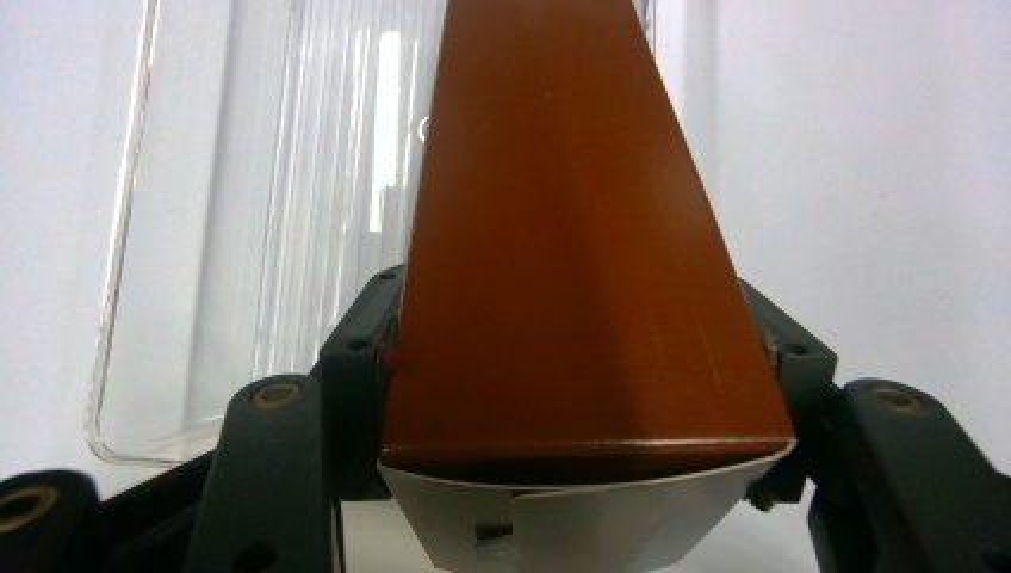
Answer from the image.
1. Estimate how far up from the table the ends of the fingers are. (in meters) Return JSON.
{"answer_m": 0.098}
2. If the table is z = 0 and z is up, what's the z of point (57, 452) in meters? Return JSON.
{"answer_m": 0.000}
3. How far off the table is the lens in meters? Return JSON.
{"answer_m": 0.212}
